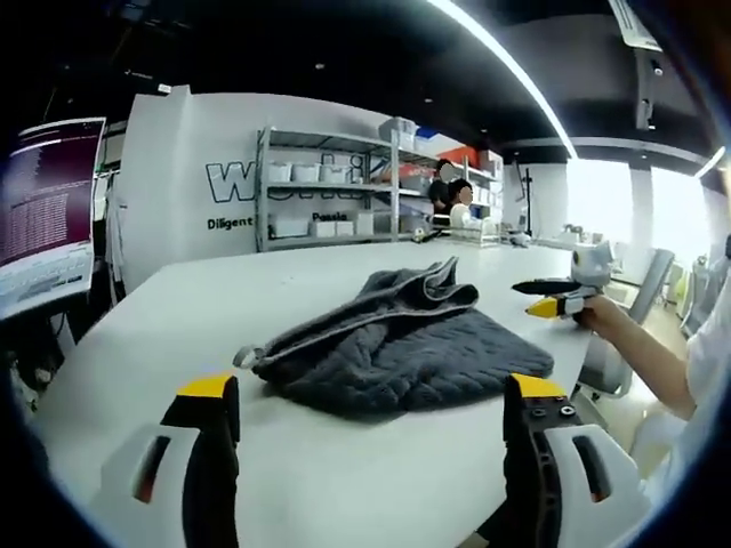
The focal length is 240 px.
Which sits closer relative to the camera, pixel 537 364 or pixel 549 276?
pixel 537 364

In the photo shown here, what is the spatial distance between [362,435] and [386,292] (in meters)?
0.17

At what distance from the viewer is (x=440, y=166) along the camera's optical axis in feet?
9.87

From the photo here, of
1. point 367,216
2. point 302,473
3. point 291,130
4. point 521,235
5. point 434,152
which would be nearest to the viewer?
point 302,473

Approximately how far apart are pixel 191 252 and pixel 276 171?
4.308 feet

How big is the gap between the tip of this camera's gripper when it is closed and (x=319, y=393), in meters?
0.08

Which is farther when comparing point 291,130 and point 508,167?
point 508,167

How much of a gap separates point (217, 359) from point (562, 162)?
6.38 meters

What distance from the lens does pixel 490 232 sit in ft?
4.44

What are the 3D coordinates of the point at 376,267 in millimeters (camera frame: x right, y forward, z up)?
(19, 730, 18)

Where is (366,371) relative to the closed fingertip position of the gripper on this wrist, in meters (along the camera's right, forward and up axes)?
(-0.001, 0.071, -0.033)

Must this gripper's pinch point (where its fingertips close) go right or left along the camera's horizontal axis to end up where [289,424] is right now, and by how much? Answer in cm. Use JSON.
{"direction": "left", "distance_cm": 6.0}

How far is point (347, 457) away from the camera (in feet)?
0.42

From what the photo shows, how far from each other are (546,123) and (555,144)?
3.356 feet

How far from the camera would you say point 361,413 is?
6.75 inches

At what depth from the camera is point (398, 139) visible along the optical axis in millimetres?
2727

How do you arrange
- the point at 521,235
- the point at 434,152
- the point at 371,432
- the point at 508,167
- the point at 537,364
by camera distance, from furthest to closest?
the point at 508,167
the point at 434,152
the point at 521,235
the point at 537,364
the point at 371,432

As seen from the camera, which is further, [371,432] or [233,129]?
[233,129]

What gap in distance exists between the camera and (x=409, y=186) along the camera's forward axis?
3.15 metres

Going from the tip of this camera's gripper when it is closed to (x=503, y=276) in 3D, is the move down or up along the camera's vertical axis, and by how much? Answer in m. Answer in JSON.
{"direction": "up", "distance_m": 0.042}

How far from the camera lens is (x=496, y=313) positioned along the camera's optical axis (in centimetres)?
37.2

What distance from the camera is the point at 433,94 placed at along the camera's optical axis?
8.935 ft

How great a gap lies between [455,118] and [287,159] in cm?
294.8

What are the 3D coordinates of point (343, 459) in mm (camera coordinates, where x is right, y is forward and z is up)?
(-18, 125, -123)

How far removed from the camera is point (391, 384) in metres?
0.18

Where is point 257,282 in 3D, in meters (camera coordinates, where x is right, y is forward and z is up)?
(-0.281, 0.560, -0.022)

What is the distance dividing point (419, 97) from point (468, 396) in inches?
150.56
